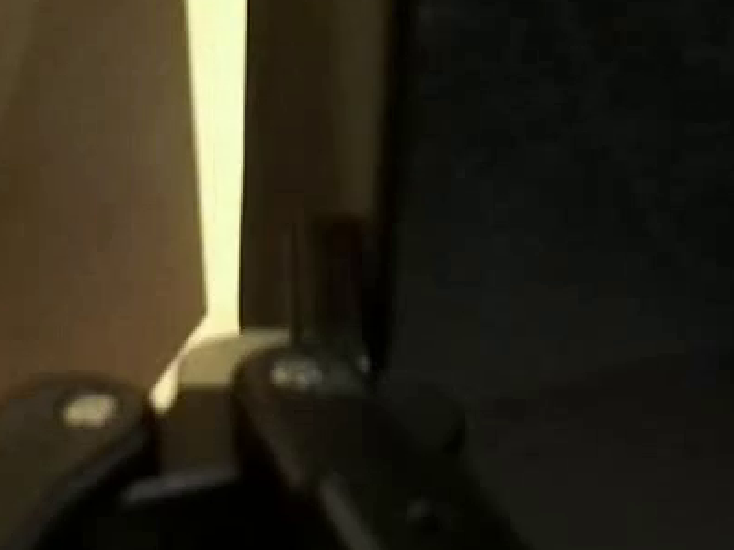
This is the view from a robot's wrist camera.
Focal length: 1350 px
### Give the depth of the spot at pixel (438, 545) relative to the camera. [mm] Leave out the unit.
96

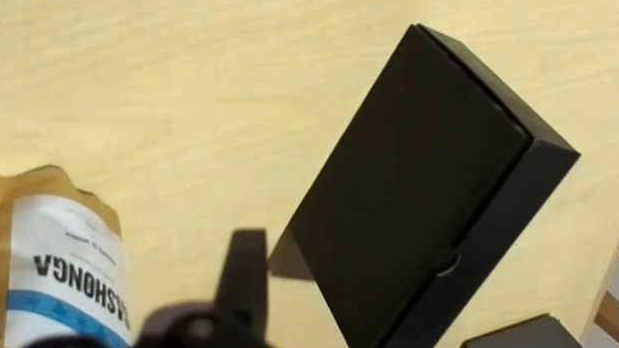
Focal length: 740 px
### Give the depth of the spot at pixel (444, 150) relative to the camera. [mm] Leave out the unit.
468

